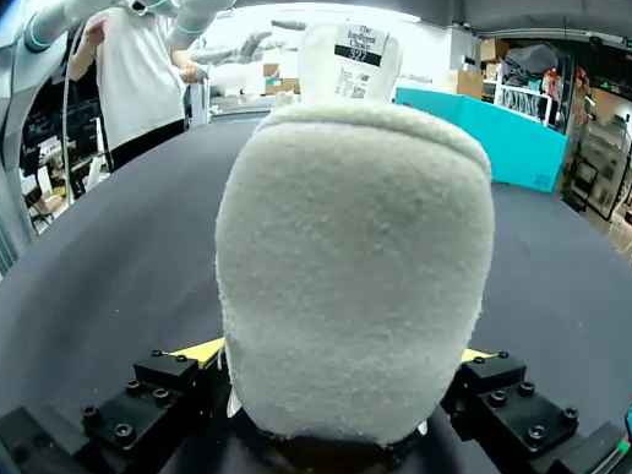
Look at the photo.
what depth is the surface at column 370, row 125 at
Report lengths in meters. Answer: Maybe 0.045 meters.
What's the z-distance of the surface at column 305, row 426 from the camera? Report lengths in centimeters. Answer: About 5.3 centimeters from the camera.
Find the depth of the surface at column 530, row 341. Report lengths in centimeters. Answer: Roughly 11.9 centimeters from the viewpoint.
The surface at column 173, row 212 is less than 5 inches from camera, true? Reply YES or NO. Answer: NO
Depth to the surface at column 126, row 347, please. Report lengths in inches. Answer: 4.6 inches or so.
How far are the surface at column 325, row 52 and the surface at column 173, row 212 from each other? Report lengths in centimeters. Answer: Around 22.2 centimeters, point to point.
